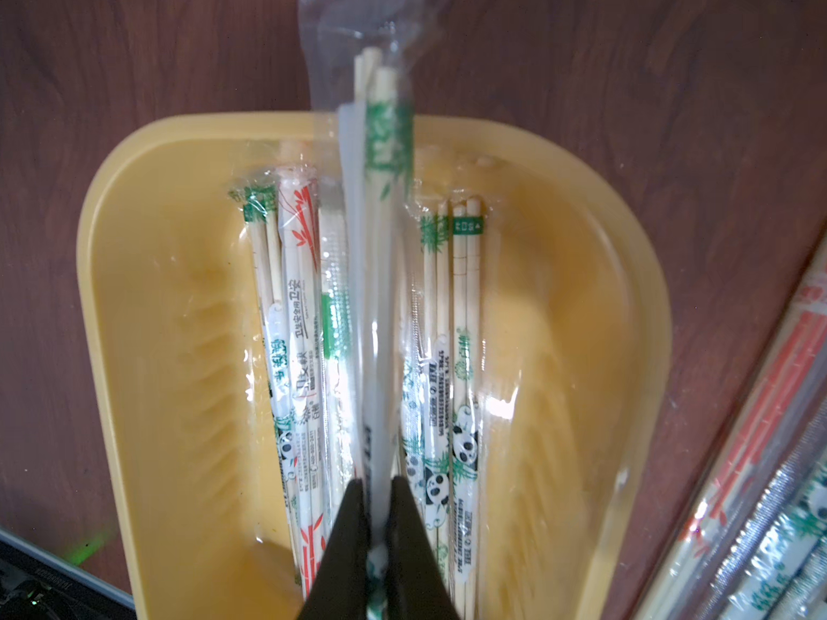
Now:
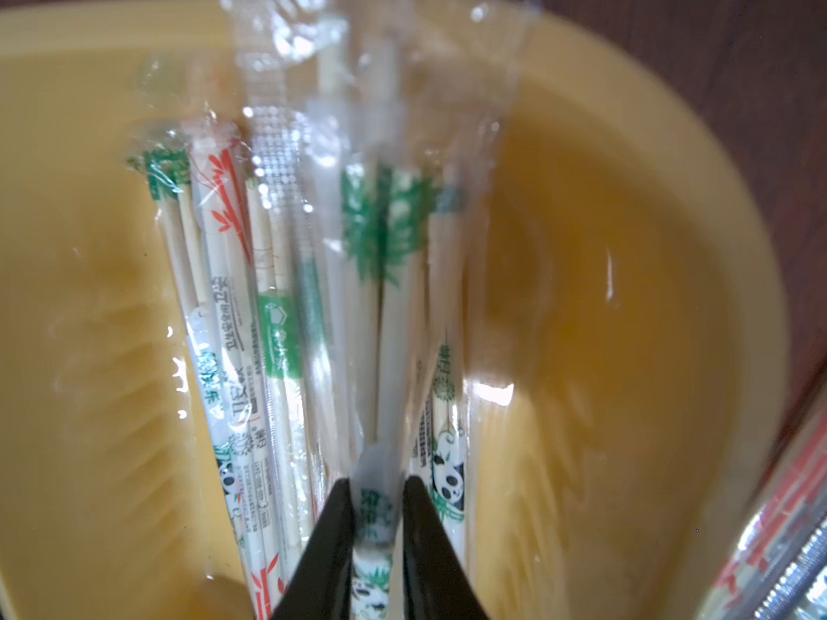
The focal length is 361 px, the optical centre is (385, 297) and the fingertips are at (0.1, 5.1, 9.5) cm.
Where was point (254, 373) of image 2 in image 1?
[314, 357]
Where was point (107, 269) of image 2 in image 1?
[199, 274]
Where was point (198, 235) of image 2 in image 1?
[279, 248]
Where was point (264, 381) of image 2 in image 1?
[321, 363]
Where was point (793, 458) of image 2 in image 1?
[740, 427]
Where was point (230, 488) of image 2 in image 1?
[288, 454]
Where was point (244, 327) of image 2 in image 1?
[309, 320]
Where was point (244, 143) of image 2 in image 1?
[319, 181]
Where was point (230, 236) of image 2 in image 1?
[304, 249]
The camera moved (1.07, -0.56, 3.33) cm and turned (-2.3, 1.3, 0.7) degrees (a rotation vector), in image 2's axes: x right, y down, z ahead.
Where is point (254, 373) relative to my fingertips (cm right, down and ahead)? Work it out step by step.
Match in image 1: (314, 357)
Lens distortion: small
Corrected for the turn = (314, 357) rotated by (2.3, -1.3, -0.7) degrees = (307, 343)
Parallax in x = 307 − 254 = 53 px
Pixels from centre = 307 − 385 = -78 px
Depth = (focal length × move right − pixels from centre × move ahead) ÷ parallax = (361 × 1.07 − (-78) × 3.33) ÷ 53 = (386.27 − (-259.74)) ÷ 53 = 646.01 ÷ 53 = 12.2 cm
Right of the camera ≈ -4.4 cm
Down from the camera ≈ 2.4 cm
From the fingertips = (right, down, depth) − fingertips = (-4.4, 2.4, 12.2) − (0.1, 5.1, 9.5) = (-4.5, -2.7, 2.7) cm
Is that point where the fingertips would close? no
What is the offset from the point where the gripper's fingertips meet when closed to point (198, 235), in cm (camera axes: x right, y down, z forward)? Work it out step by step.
Match in image 1: (279, 248)
Lens distortion: small
Corrected for the turn = (279, 248) rotated by (2.3, -1.3, -0.7) degrees = (269, 234)
Parallax in x = 269 − 198 = 71 px
Pixels from centre = 269 − 385 = -116 px
Depth = (focal length × move right − pixels from centre × move ahead) ÷ parallax = (361 × 1.07 − (-116) × 3.33) ÷ 71 = (386.27 − (-386.28)) ÷ 71 = 772.55 ÷ 71 = 10.9 cm
Right of the camera ≈ -5.6 cm
Down from the camera ≈ -1.7 cm
From the fingertips = (right, down, depth) − fingertips = (-5.6, -1.7, 10.9) − (0.1, 5.1, 9.5) = (-5.7, -6.8, 1.4) cm
Is that point where the fingertips would close? no
